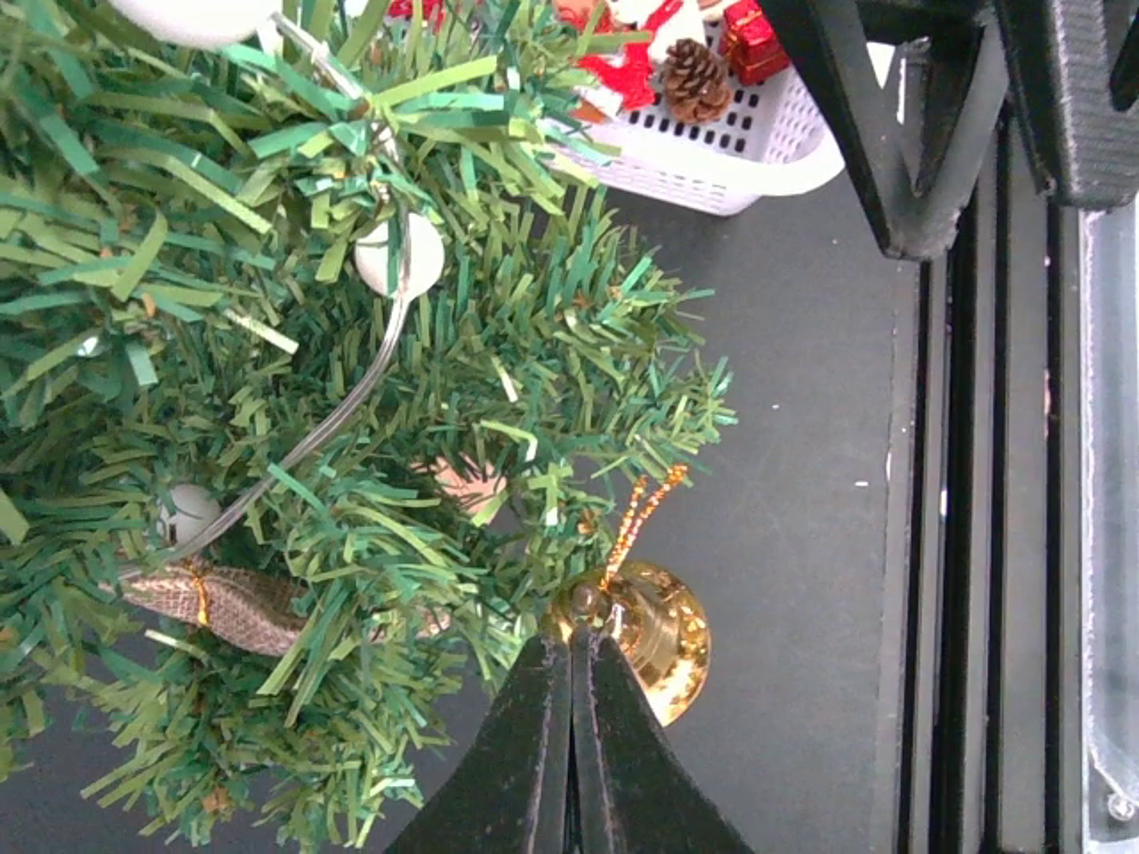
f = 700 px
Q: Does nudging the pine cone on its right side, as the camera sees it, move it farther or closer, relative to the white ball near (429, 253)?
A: closer
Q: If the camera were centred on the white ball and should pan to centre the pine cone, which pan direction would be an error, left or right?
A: left
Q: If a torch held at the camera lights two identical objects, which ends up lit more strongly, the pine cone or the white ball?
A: the white ball
